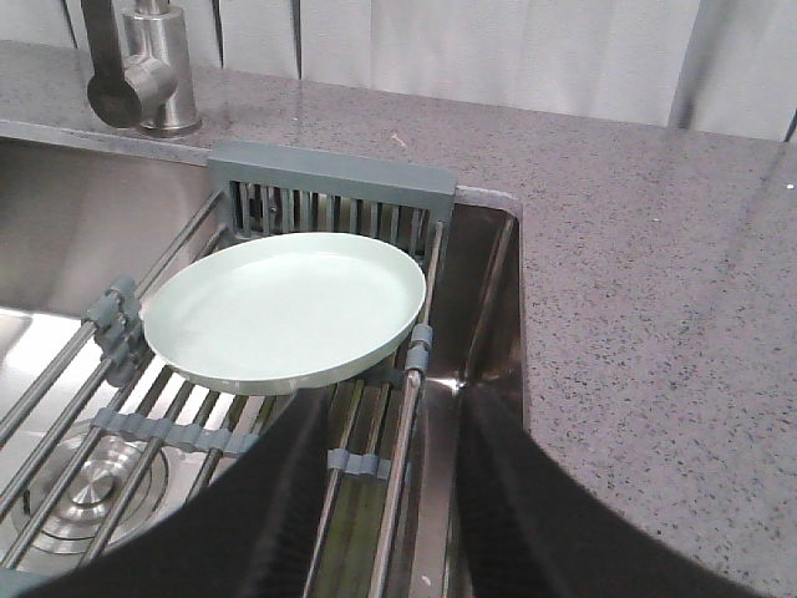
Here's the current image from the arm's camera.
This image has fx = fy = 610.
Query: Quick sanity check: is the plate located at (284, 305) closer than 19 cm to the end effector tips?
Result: No.
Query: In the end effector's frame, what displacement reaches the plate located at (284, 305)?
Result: 7.6 cm to the left, 10.3 cm down, 29.7 cm forward.
